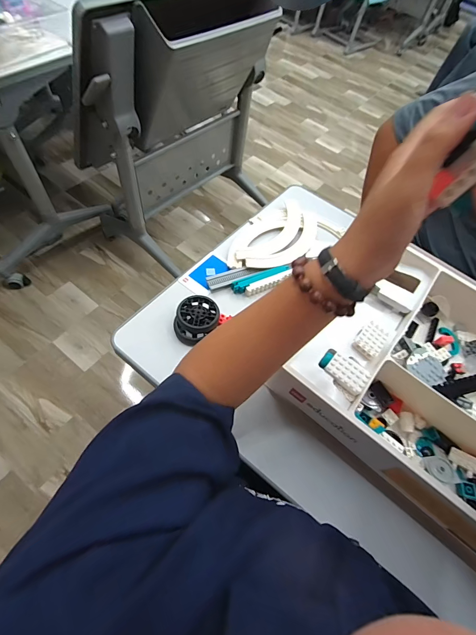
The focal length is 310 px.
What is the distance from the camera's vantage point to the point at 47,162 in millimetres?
1584

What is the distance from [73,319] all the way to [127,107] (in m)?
0.715

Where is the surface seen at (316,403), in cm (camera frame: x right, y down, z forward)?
(8.8, 9.6, 35.2)

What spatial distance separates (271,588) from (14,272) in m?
1.320

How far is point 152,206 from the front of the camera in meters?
1.404

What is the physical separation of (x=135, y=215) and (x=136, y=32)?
499 mm

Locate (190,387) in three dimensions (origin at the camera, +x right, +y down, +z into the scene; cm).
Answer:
(-4.3, 6.4, 28.9)

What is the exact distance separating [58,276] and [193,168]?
0.684 m

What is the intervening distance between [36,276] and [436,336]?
1.321 metres

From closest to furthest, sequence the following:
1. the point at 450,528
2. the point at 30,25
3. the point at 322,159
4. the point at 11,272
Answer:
the point at 450,528, the point at 30,25, the point at 11,272, the point at 322,159

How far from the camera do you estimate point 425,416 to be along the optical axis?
40.0cm

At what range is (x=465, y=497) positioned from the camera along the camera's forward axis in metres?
0.368

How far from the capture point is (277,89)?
7.820 feet

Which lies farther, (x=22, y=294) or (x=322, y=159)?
(x=322, y=159)

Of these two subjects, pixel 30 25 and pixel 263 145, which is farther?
pixel 263 145

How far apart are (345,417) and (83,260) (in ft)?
4.112

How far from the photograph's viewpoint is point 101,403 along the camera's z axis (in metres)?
1.023

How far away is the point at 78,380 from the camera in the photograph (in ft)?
3.369

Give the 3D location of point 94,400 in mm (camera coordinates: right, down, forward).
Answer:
(-464, 269, 1019)

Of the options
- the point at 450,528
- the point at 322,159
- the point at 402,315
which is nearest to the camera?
the point at 450,528

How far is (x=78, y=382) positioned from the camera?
1022 millimetres

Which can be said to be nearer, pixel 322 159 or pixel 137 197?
pixel 137 197

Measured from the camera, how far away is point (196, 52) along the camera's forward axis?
48.35 inches
